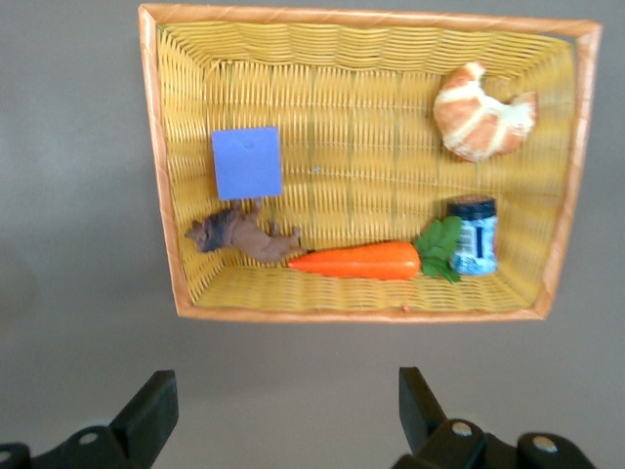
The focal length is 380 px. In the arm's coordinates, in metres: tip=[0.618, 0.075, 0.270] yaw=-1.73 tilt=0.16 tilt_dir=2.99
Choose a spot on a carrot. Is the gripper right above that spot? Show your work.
Carrot: at (355, 261)
Going straight down, the gripper lands at: (302, 223)
Error right in the image ≈ 0.059 m
Error up in the image ≈ -0.037 m
Image right, in the arm's axes = (cos(yaw), sin(yaw)) = (cos(-1.73), sin(-1.73)) = (-0.159, -0.987)
Image up, in the arm's axes = (-sin(yaw), cos(yaw)) = (0.987, -0.159)
Move = error right * image right + error up * image up = 0.059 * (-0.159, -0.987) + (-0.037) * (0.987, -0.159) = (-0.046, -0.052) m
Target = tip + move = (0.618, 0.075) + (-0.046, -0.052) = (0.572, 0.023) m
Distance to move = sqrt((-0.046)^2 + (-0.052)^2) = 0.069 m
Lined up (within 0.02 m)? 0.069 >= 0.02, so no
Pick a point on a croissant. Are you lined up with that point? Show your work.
Croissant: at (481, 111)
Going straight down, the gripper lands at: (302, 223)
Error right in the image ≈ 0.173 m
Error up in the image ≈ 0.118 m
Image right, in the arm's axes = (cos(yaw), sin(yaw)) = (cos(-1.73), sin(-1.73)) = (-0.159, -0.987)
Image up, in the arm's axes = (-sin(yaw), cos(yaw)) = (0.987, -0.159)
Move = error right * image right + error up * image up = 0.173 * (-0.159, -0.987) + 0.118 * (0.987, -0.159) = (0.089, -0.190) m
Target = tip + move = (0.618, 0.075) + (0.089, -0.190) = (0.707, -0.115) m
Distance to move = sqrt(0.089^2 + (-0.190)^2) = 0.210 m
Lined up (within 0.02 m)? 0.210 >= 0.02, so no
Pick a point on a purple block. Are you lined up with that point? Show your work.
Purple block: at (248, 163)
Going straight down, the gripper lands at: (302, 223)
Error right in the image ≈ -0.047 m
Error up in the image ≈ 0.072 m
Image right, in the arm's axes = (cos(yaw), sin(yaw)) = (cos(-1.73), sin(-1.73)) = (-0.159, -0.987)
Image up, in the arm's axes = (-sin(yaw), cos(yaw)) = (0.987, -0.159)
Move = error right * image right + error up * image up = -0.047 * (-0.159, -0.987) + 0.072 * (0.987, -0.159) = (0.079, 0.035) m
Target = tip + move = (0.618, 0.075) + (0.079, 0.035) = (0.697, 0.110) m
Distance to move = sqrt(0.079^2 + 0.035^2) = 0.086 m
Lined up (within 0.02 m)? 0.086 >= 0.02, so no
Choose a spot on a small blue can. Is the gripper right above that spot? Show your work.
Small blue can: at (475, 234)
Going straight down, the gripper lands at: (302, 223)
Error right in the image ≈ 0.180 m
Error up in the image ≈ -0.004 m
Image right, in the arm's axes = (cos(yaw), sin(yaw)) = (cos(-1.73), sin(-1.73)) = (-0.159, -0.987)
Image up, in the arm's axes = (-sin(yaw), cos(yaw)) = (0.987, -0.159)
Move = error right * image right + error up * image up = 0.180 * (-0.159, -0.987) + (-0.004) * (0.987, -0.159) = (-0.033, -0.177) m
Target = tip + move = (0.618, 0.075) + (-0.033, -0.177) = (0.585, -0.102) m
Distance to move = sqrt((-0.033)^2 + (-0.177)^2) = 0.180 m
Lined up (within 0.02 m)? 0.180 >= 0.02, so no
